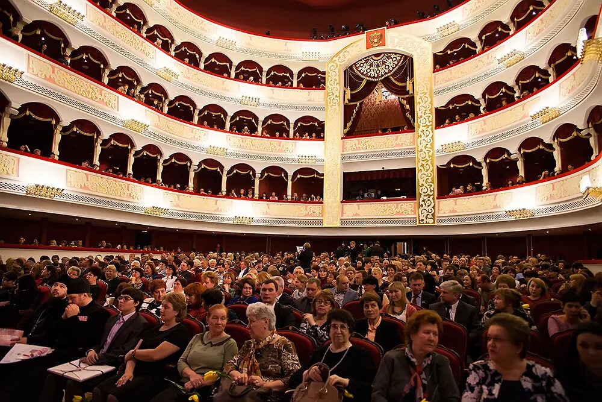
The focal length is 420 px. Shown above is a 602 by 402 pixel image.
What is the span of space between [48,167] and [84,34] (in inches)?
200

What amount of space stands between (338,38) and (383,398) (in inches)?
792

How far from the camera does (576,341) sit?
8.14 ft

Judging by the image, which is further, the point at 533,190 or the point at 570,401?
the point at 533,190

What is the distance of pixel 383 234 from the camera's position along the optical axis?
56.7ft

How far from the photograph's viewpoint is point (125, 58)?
15328mm

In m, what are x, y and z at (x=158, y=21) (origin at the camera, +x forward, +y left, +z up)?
(17.52, 5.96, 7.49)

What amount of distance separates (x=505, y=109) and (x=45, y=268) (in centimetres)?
1448

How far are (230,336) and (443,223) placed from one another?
13.9 m

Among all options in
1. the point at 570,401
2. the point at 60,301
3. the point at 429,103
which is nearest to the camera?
the point at 570,401

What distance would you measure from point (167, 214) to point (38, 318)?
11389 mm

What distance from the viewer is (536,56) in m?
14.1

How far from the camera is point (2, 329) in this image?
4277 millimetres

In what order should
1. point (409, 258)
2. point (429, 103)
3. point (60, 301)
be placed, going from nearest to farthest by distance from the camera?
1. point (60, 301)
2. point (409, 258)
3. point (429, 103)

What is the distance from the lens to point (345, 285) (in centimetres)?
547

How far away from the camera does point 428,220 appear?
53.9 feet

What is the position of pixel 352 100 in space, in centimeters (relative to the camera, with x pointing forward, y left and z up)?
(1983, -244, 474)

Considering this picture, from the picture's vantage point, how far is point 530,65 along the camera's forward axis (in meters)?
14.9

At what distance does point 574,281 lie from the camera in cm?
454

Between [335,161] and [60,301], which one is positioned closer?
[60,301]

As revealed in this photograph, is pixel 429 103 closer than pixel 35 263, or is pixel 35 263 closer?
pixel 35 263

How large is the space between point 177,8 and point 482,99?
1347 cm

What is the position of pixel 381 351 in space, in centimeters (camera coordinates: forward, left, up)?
(306, -59, -110)
